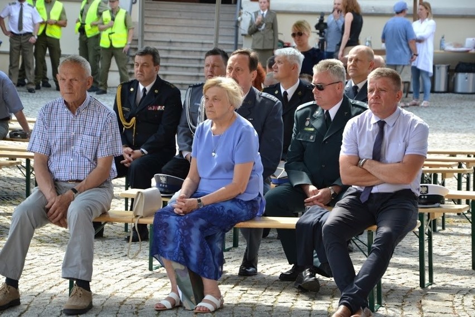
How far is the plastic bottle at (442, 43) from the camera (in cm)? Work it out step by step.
Edges: (442, 35), (441, 50)
Actual size ≈ 36.8 cm
Size in pixels = √((442 - 441)² + (50 - 35)²) = 15 px
Focal length ≈ 1250 px
Depth = focal length × actual size / size in pixels = 1250 × 36.8 / 15 = 3066.7 cm
